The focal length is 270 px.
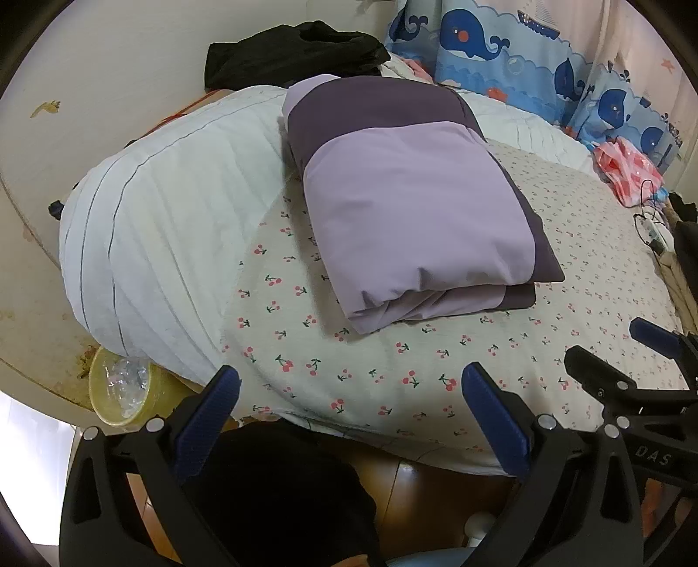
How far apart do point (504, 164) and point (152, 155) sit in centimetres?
72.1

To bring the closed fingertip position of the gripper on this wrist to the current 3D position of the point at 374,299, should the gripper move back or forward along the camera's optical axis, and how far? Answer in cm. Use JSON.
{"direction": "forward", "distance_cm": 5.5}

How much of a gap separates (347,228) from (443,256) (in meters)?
0.079

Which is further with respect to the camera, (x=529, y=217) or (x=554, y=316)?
(x=554, y=316)

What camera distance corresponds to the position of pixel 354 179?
0.220 m

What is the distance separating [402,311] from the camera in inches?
9.39

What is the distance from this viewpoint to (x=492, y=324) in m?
0.270

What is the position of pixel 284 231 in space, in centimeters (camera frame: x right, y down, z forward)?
(-7.7, -7.1, 30.8)

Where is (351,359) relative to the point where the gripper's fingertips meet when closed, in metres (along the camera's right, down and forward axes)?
(0.002, 0.028, 0.117)

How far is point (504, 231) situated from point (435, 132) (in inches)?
5.18

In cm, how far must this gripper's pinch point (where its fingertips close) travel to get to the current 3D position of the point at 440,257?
10.5

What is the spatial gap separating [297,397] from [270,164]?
307 mm

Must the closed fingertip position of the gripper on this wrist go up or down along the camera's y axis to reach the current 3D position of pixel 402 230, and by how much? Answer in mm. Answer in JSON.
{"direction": "up", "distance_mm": 79}

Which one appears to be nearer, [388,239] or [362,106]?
[388,239]

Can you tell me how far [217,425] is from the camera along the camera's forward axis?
8.4cm

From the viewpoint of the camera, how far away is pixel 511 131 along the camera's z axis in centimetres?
64.2

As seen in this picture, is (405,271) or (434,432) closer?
(405,271)

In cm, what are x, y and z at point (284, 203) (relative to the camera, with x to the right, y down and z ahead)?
(-8.5, -11.4, 33.3)

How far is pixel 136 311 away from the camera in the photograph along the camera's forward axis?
241mm

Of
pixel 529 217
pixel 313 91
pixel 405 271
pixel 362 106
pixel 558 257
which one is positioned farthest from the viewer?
pixel 558 257

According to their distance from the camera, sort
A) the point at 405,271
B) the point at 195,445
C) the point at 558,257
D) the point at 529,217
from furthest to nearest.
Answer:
the point at 558,257
the point at 529,217
the point at 405,271
the point at 195,445

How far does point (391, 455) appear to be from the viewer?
22.31 inches

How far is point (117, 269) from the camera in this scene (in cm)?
21.5

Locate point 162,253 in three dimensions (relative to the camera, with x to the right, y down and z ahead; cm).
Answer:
(-19.0, -3.9, 22.4)

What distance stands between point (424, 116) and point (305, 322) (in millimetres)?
260

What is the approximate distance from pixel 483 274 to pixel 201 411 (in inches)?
8.33

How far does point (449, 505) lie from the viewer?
48.3 cm
